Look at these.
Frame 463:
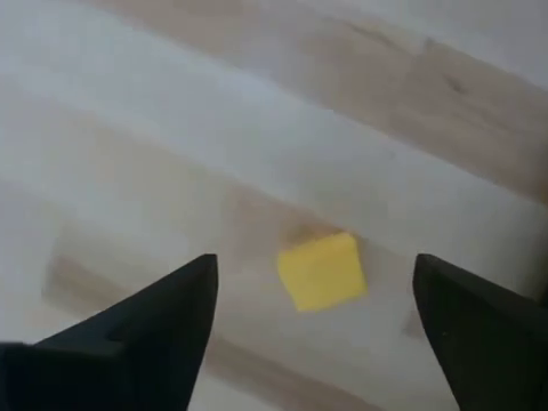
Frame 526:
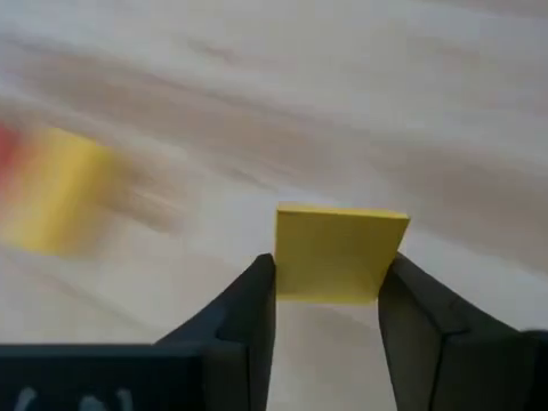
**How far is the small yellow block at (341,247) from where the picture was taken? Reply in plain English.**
That's 8.9 cm.

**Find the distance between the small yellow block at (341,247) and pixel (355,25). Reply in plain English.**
roughly 14.2 cm

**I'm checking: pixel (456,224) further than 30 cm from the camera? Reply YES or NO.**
NO

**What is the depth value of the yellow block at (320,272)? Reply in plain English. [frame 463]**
Around 15.8 cm.

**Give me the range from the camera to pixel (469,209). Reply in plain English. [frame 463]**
Roughly 15.8 cm from the viewpoint.

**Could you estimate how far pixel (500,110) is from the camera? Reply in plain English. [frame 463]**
Estimated at 15.4 cm.

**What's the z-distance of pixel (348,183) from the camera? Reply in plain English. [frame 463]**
That's 15.9 cm.

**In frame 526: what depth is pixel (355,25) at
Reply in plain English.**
Roughly 18.6 cm from the viewpoint.

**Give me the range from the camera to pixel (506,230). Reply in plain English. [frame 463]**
15.9 cm from the camera.

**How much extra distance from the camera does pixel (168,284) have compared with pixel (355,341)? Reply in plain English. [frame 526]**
My estimate is 2.9 cm.

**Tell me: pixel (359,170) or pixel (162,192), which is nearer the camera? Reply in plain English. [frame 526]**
Pixel (359,170) is nearer the lens.

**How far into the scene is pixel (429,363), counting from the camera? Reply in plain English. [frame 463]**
I'd estimate 16.5 cm.

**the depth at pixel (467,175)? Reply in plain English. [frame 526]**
Its depth is about 15.4 cm.

